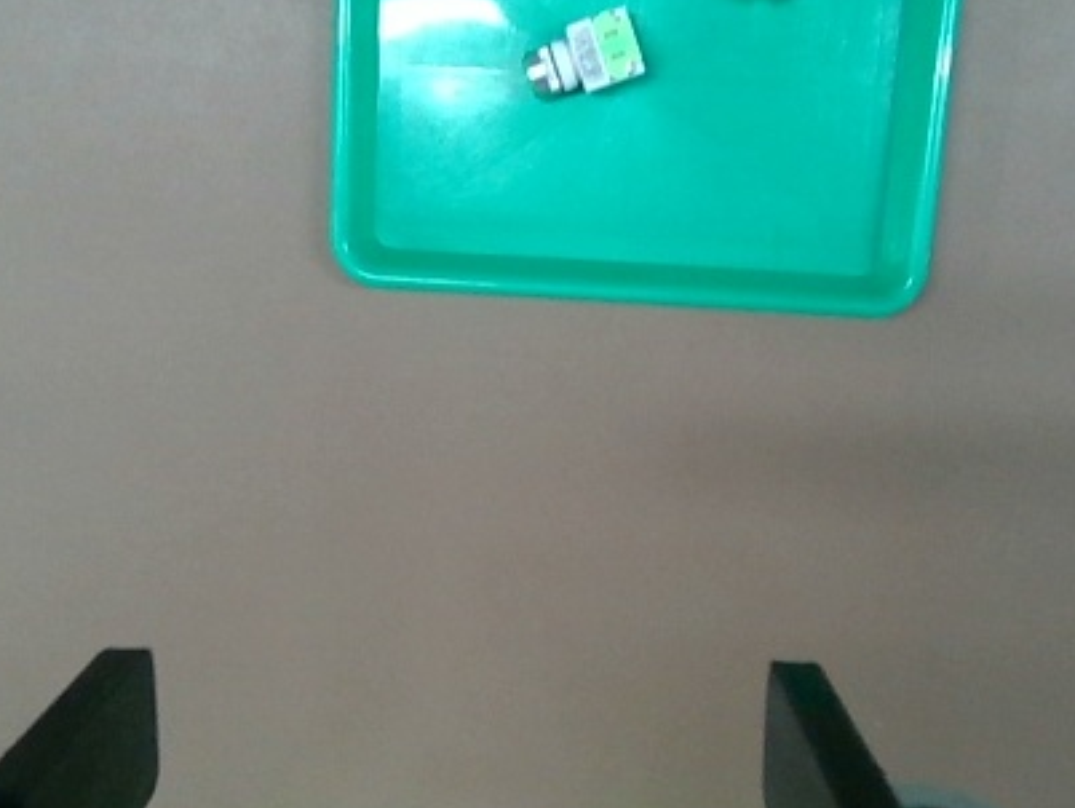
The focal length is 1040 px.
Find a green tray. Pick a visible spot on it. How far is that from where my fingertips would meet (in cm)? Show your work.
Where the fingertips would meet: pixel (462, 721), depth ≈ 16.4 cm
Green tray: pixel (760, 172), depth ≈ 60.0 cm
Ahead = object depth - fingertip depth = 60.0 - 16.4 = 43.6 cm
Right of the fingertips ≈ 14.5 cm
Down from the fingertips ≈ -15.3 cm
Total distance = √(ahead² + right² + down²) = √(43.6² + 14.5² + (-15.3)²) = 48.4 cm
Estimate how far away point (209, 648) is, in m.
0.678
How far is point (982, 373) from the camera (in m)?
0.613
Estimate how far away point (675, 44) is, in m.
0.590
